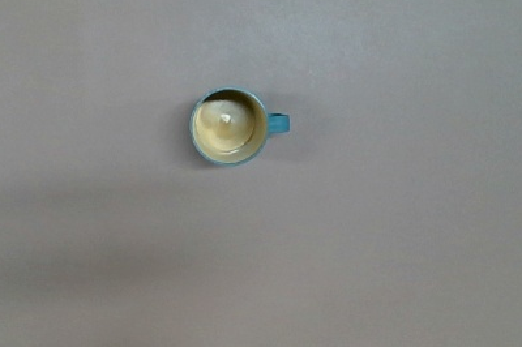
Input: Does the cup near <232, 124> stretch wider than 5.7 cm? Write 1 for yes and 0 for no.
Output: 1
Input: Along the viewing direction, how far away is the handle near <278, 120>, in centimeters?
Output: 59.1
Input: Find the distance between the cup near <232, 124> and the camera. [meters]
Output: 0.613
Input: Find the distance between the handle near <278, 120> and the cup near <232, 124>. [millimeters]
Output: 56
